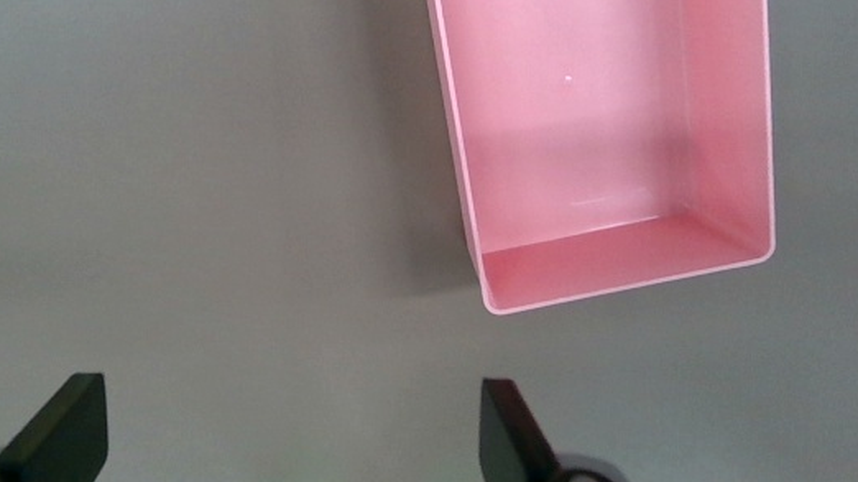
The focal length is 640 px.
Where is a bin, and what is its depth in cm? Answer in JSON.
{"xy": [600, 89], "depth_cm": 57.2}
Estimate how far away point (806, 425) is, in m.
0.664
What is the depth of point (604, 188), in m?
0.595
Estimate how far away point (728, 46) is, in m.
0.504
